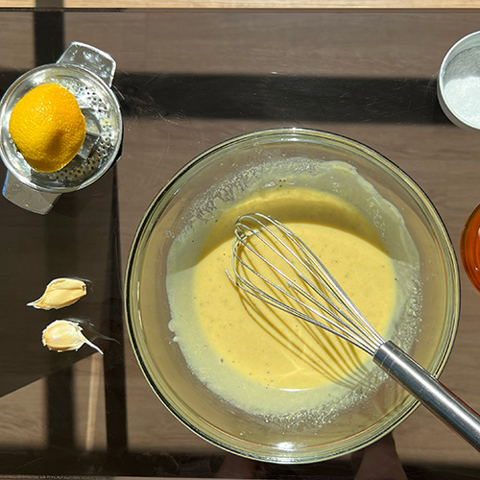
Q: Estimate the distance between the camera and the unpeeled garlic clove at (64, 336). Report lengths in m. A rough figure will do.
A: 0.58 m from the camera.
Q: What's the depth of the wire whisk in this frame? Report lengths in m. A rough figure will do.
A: Roughly 0.59 m from the viewpoint.
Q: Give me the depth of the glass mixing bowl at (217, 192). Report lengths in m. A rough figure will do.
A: I'd say 0.59 m.
